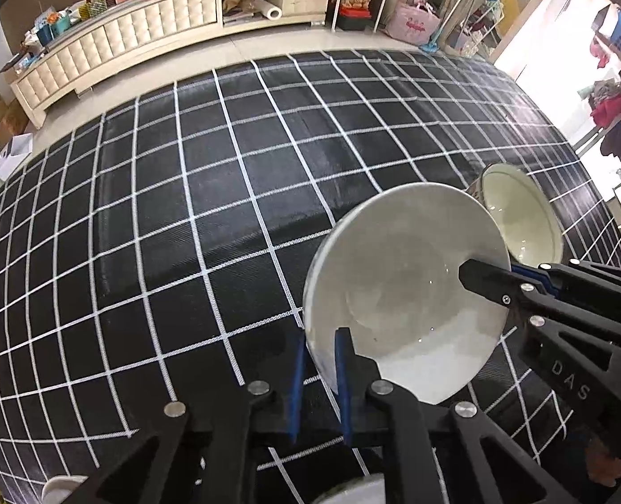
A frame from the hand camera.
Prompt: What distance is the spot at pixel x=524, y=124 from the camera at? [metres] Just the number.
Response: 0.331

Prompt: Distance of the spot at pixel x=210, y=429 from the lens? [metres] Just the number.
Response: 0.062

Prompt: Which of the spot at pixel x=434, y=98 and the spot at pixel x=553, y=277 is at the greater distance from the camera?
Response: spot at pixel x=434, y=98

